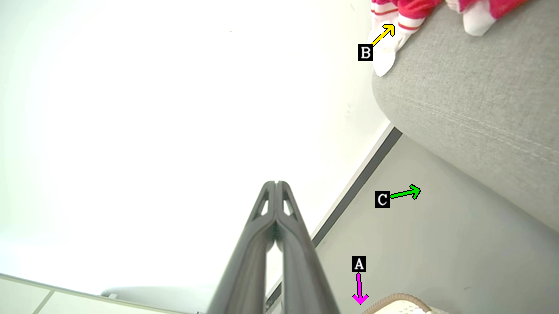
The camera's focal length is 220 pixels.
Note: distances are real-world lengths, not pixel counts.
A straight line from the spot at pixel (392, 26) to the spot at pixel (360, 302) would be 69.2 cm long.
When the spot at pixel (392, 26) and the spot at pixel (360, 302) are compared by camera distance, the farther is the spot at pixel (360, 302).
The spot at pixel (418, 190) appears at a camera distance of 58.4 cm.
